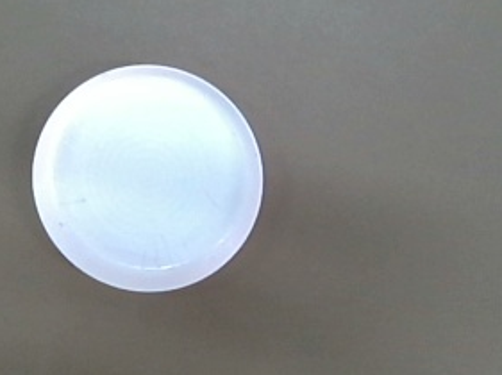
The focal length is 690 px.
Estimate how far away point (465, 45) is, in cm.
53.7
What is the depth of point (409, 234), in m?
0.563
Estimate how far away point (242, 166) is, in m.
0.552
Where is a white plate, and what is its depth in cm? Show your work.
Location: (147, 158)
Edge pixels: (33, 179), (261, 179)
Span in pixels = 261 - 33 = 228 px
Actual span ≈ 18.4 cm
Depth = focal length * actual span / span in pixels = 690 * 18.4 / 228 = 55.7 cm
